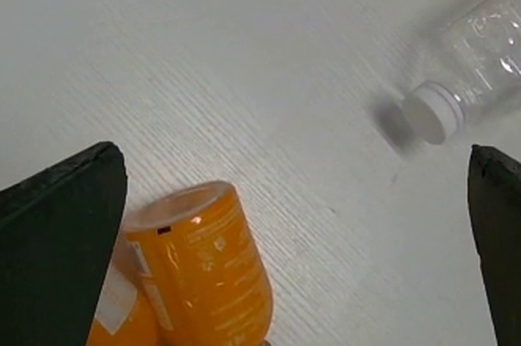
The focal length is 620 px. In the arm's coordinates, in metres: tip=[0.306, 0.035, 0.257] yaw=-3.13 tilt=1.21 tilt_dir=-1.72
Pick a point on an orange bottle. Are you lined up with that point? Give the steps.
Orange bottle: at (206, 287)
Where the gripper would land, going straight down: (163, 218)
Offset right in the image ~ 0.025 m
Offset up in the image ~ -0.033 m
Image right, in the arm's axes = (cos(yaw), sin(yaw)) = (cos(-3.13), sin(-3.13)) = (-1.000, -0.012)
Image up, in the arm's axes = (-sin(yaw), cos(yaw)) = (0.012, -1.000)
Move = offset right * image right + offset up * image up = 0.025 * (-1.000, -0.012) + (-0.033) * (0.012, -1.000) = (-0.025, 0.033) m
Goal = tip + move = (0.306, 0.035) + (-0.025, 0.033) = (0.281, 0.068) m
Distance to move = sqrt((-0.025)**2 + 0.033**2) = 0.041 m
Lined up (within 0.02 m)? 0.041 >= 0.02, so no
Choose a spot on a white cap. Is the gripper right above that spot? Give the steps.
White cap: at (433, 114)
Where the gripper would land, going straight down: (163, 218)
Offset right in the image ~ 0.166 m
Offset up in the image ~ 0.072 m
Image right, in the arm's axes = (cos(yaw), sin(yaw)) = (cos(-3.13), sin(-3.13)) = (-1.000, -0.012)
Image up, in the arm's axes = (-sin(yaw), cos(yaw)) = (0.012, -1.000)
Move = offset right * image right + offset up * image up = 0.166 * (-1.000, -0.012) + 0.072 * (0.012, -1.000) = (-0.165, -0.074) m
Goal = tip + move = (0.306, 0.035) + (-0.165, -0.074) = (0.141, -0.039) m
Distance to move = sqrt((-0.165)**2 + (-0.074)**2) = 0.181 m
Lined up (within 0.02 m)? 0.181 >= 0.02, so no
